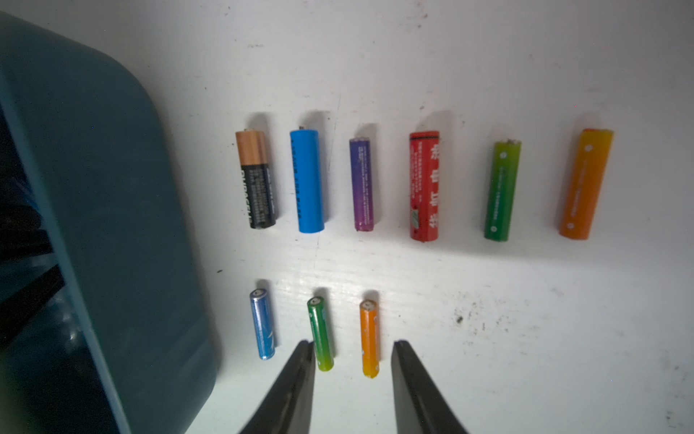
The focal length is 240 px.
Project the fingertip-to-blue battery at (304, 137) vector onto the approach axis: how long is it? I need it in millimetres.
57mm
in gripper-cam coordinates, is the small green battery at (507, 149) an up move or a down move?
Up
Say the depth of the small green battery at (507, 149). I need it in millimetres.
105mm
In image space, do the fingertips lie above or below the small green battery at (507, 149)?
Below
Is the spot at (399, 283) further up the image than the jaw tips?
Yes
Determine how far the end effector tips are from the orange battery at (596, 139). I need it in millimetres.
128mm
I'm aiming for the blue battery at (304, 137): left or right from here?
Left
